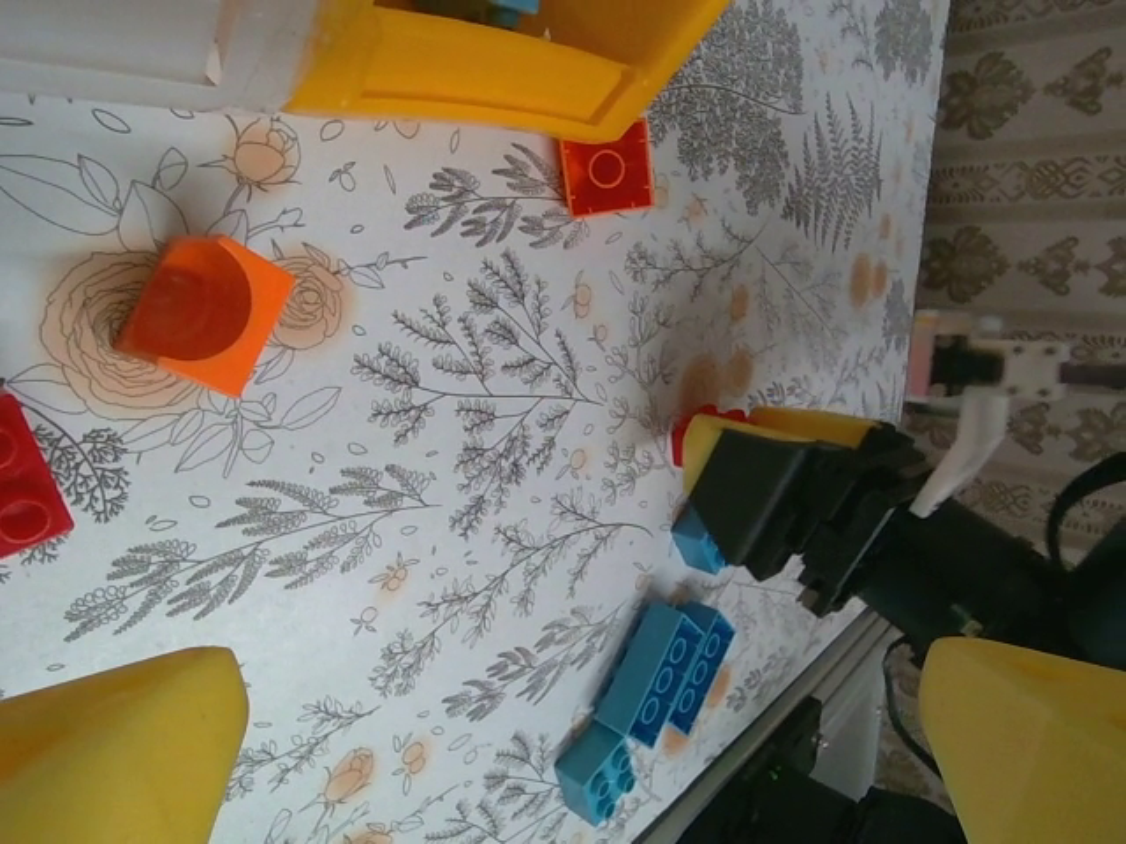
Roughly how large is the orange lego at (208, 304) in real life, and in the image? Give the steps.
Physical size ≈ 3.1 cm
Edges: (176, 373), (238, 244)
Size in the image = √((238 − 176)² + (373 − 244)²) = 143 px
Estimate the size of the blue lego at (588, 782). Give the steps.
Physical size ≈ 4.3 cm
Edges: (568, 808), (623, 737)
Size in the image = √((623 − 568)² + (808 − 737)²) = 90 px
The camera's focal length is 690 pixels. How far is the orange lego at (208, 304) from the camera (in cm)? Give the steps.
Depth = focal length × physical size ÷ size in the image = 690 × 3.1 ÷ 143 = 15.0 cm
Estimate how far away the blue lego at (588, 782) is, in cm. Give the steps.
Depth = focal length × physical size ÷ size in the image = 690 × 4.3 ÷ 90 = 33.0 cm
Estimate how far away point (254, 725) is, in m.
0.204
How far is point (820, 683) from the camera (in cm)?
57.8
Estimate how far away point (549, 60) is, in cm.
18.9
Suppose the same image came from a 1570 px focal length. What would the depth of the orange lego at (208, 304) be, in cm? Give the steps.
Depth = focal length × physical size ÷ size in the image = 1570 × 3.1 ÷ 143 = 34.0 cm
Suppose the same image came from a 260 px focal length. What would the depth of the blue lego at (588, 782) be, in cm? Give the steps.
Depth = focal length × physical size ÷ size in the image = 260 × 4.3 ÷ 90 = 12.4 cm
